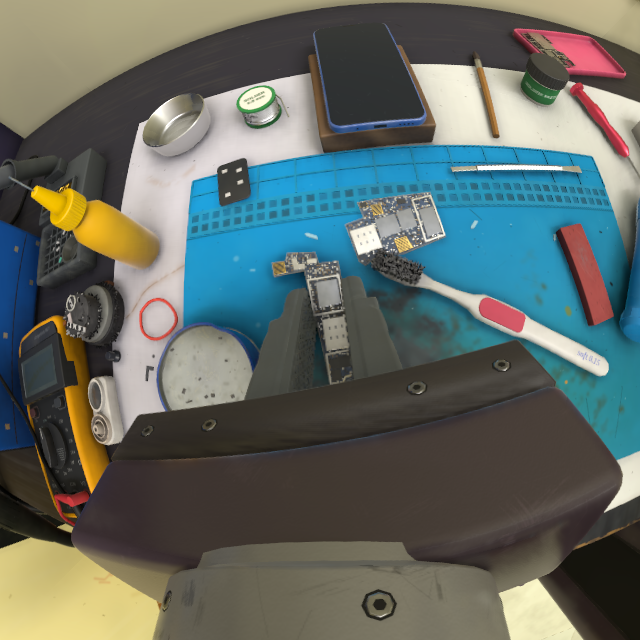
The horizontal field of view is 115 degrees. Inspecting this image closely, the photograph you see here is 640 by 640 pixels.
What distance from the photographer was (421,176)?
203mm

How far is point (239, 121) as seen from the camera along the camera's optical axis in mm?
239

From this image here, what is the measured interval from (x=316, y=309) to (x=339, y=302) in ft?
0.047

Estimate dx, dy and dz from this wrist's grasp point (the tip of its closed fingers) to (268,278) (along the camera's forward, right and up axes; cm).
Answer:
(2.4, -3.9, 1.7)

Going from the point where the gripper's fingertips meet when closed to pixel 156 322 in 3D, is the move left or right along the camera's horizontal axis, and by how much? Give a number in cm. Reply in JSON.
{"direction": "left", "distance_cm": 12.9}

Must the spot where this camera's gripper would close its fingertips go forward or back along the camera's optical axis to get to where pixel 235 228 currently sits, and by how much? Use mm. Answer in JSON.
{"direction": "forward", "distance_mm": 33}

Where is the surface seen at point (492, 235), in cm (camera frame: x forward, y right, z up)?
(18.9, 11.6, 5.7)

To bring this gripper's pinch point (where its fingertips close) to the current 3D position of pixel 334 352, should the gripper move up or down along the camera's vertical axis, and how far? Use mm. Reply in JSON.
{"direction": "down", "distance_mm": 30}

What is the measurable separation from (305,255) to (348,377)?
0.260 ft

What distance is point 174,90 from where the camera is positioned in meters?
0.267

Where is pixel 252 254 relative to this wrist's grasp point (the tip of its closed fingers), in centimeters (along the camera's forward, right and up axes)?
(2.8, -5.1, 3.4)

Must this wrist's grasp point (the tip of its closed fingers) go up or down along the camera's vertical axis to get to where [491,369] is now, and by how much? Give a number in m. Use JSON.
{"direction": "down", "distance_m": 0.022}

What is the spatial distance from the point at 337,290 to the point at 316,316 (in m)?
0.020

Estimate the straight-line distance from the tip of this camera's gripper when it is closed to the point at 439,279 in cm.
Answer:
7.3

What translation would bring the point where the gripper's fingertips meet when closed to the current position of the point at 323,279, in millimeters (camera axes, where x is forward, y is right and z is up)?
(8, -2, 14)

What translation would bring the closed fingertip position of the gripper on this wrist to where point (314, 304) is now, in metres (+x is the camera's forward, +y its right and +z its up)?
(0.007, -0.008, -0.001)

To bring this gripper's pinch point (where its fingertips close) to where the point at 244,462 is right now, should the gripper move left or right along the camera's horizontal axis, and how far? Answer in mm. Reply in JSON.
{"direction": "left", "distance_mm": 20}

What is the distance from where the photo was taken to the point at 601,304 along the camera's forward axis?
16.2 centimetres

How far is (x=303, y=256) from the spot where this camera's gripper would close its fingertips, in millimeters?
35

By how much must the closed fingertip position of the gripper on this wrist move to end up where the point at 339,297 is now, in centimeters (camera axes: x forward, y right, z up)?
(0.5, 0.7, 0.3)
